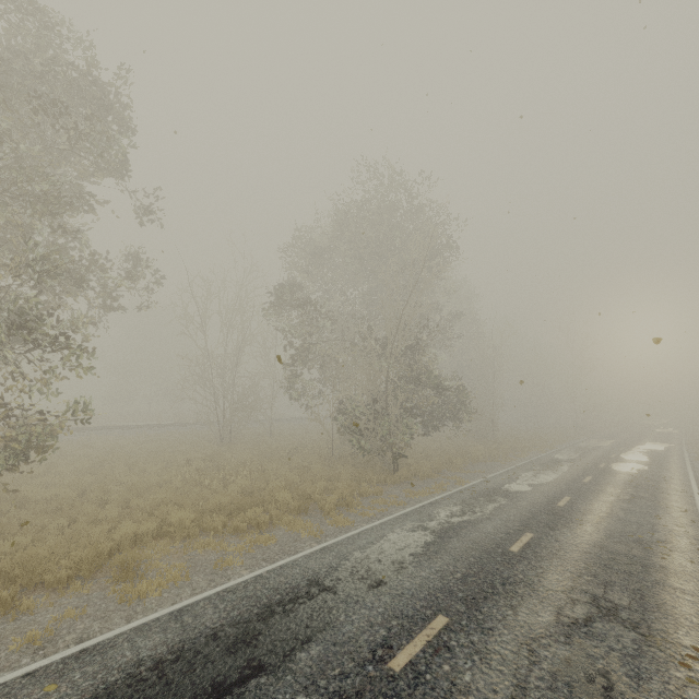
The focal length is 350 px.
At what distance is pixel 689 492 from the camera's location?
48.5 ft

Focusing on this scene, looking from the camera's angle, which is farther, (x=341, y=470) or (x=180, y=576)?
(x=341, y=470)

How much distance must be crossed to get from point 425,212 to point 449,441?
17617 mm

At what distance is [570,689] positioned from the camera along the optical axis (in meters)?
4.40

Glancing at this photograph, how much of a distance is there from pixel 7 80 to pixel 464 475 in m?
21.9

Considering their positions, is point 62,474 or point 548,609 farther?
point 62,474

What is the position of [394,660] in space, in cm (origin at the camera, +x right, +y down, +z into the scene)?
(62, 424, 477)

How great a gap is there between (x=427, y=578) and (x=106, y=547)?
7060 millimetres

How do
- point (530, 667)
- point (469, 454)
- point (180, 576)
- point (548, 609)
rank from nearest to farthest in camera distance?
point (530, 667), point (548, 609), point (180, 576), point (469, 454)

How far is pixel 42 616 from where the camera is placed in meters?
5.94

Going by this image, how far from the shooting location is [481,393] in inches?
1224

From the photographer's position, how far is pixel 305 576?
7059mm

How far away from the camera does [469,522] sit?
401 inches

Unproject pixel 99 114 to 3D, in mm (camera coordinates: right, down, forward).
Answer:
(-7224, -6813, 10117)

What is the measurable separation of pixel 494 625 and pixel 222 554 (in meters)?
6.08

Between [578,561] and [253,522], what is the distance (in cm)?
826

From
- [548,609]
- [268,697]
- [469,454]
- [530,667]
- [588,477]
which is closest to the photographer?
[268,697]

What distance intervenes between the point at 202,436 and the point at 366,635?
24562mm

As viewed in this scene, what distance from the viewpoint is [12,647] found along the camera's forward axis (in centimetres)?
516

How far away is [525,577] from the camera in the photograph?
23.3ft

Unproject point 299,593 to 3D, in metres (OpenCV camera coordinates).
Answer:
(-0.91, 4.47, 6.40)

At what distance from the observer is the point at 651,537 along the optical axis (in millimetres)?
9500

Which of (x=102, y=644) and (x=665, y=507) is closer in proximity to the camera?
(x=102, y=644)
